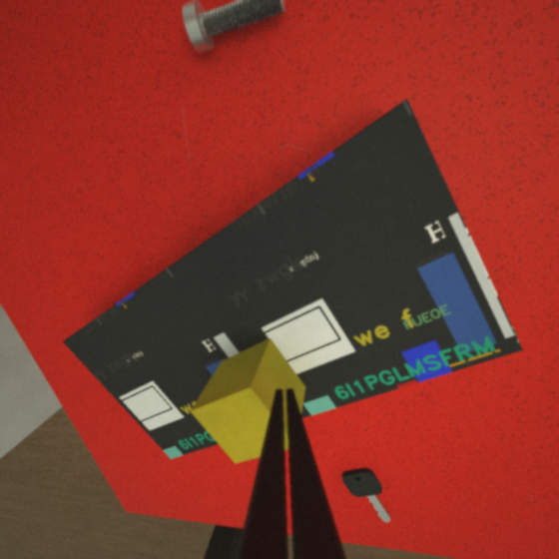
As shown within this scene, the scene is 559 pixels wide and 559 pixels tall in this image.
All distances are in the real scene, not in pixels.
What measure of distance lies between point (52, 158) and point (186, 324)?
12.6 centimetres

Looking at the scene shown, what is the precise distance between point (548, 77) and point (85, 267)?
254 mm

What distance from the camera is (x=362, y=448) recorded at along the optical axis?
0.18 m

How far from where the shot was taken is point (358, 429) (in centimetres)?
17.9

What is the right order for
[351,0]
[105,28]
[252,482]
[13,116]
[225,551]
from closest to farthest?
[351,0], [105,28], [13,116], [252,482], [225,551]

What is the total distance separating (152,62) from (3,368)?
56.1 centimetres

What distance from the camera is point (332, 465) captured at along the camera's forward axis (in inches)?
7.74

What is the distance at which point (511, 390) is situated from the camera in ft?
0.48

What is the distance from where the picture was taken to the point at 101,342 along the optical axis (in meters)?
0.15

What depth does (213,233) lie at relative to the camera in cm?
14.8

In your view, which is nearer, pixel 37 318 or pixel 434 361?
pixel 434 361

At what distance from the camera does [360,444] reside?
0.602 feet

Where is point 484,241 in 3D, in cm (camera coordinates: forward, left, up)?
(12.2, -9.6, 1.8)

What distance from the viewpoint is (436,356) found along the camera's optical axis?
11.5cm

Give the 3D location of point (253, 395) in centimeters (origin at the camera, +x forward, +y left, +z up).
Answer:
(10.1, 1.0, -4.5)

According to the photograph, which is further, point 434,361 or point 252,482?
point 252,482

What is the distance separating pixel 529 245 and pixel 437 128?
0.07 metres

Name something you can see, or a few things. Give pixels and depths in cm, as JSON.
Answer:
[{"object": "bolt", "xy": [225, 19], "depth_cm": 10.3}, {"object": "key", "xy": [366, 487], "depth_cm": 19.3}, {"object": "box", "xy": [313, 285], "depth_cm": 11.5}, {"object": "block", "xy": [246, 399], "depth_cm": 10.2}]
